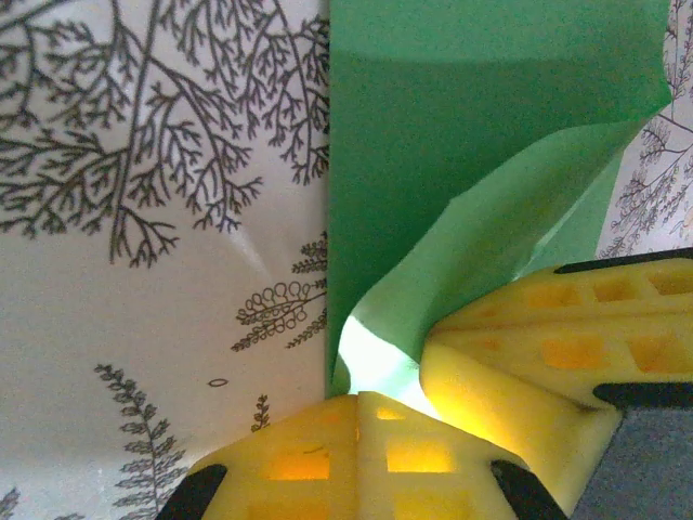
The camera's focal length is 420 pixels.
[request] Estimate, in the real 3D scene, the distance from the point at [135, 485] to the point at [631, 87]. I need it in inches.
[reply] Roughly 5.6 in
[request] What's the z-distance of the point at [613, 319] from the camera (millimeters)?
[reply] Roughly 78 mm
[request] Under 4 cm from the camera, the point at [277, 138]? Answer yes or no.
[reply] No
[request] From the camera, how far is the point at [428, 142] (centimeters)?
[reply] Roughly 7.7 cm
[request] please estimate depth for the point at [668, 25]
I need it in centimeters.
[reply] Roughly 10.7 cm
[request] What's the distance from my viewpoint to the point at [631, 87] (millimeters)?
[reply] Roughly 108 mm
